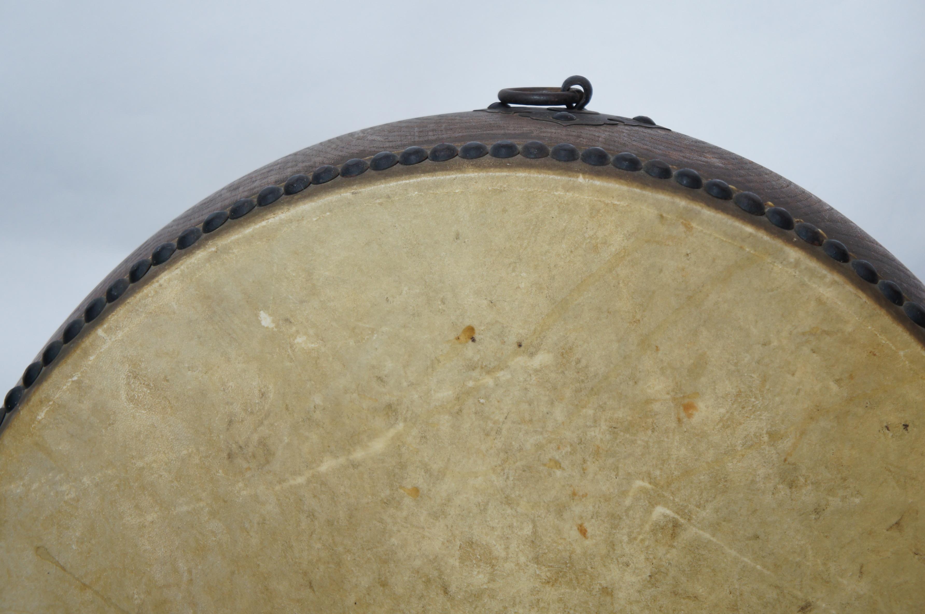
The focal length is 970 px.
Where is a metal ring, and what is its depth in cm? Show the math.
Location: (550, 94)
Opposite edges: (498, 98), (590, 92)
Size in pixels = √((590 - 498)² + (98 - 92)²) = 92 px
Physical size ≈ 6.3 cm
Distance from the camera = focal length · physical size / size in pixels = 970 · 6.3 / 92 = 66.4 cm
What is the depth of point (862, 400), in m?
0.517
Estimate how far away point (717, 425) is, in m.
0.531
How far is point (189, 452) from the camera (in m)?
0.555
